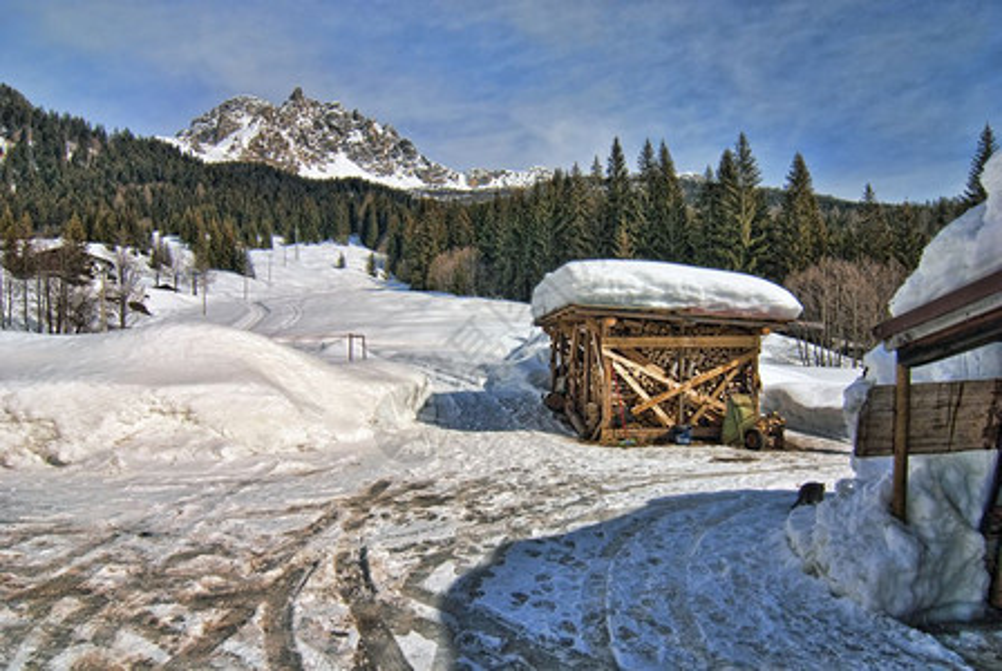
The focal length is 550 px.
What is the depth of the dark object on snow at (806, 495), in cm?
555.9
